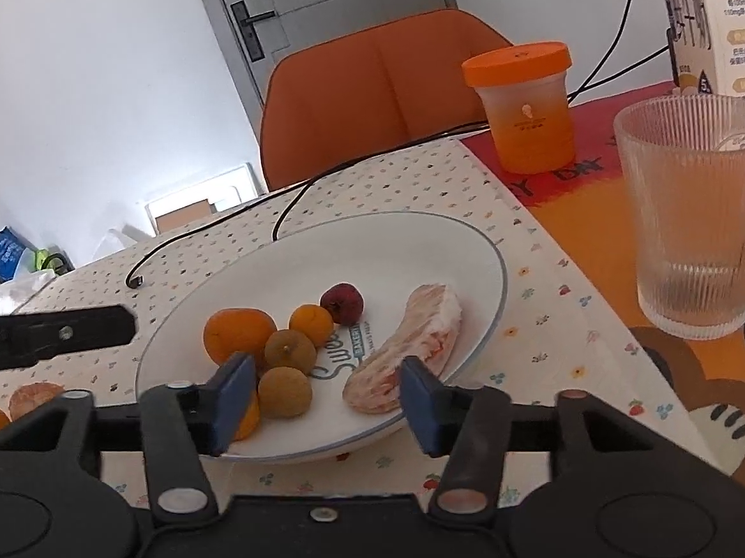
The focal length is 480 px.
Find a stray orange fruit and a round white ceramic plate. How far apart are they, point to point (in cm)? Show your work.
Stray orange fruit: at (312, 319), depth: about 26.4 cm
Round white ceramic plate: at (387, 253), depth: about 31.1 cm
Difference in the image plane: about 6.0 cm
Depth difference = 31.1 - 26.4 = 4.7 cm
Straight-line distance = sqrt(difference in the image plane^2 + depth difference^2) = sqrt(6.0^2 + 4.7^2) = 7.6 cm
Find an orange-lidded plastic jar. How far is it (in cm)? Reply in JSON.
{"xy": [518, 80], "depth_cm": 35.8}
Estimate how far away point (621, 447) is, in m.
0.068
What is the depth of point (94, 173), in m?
1.805
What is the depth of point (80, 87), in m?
1.653
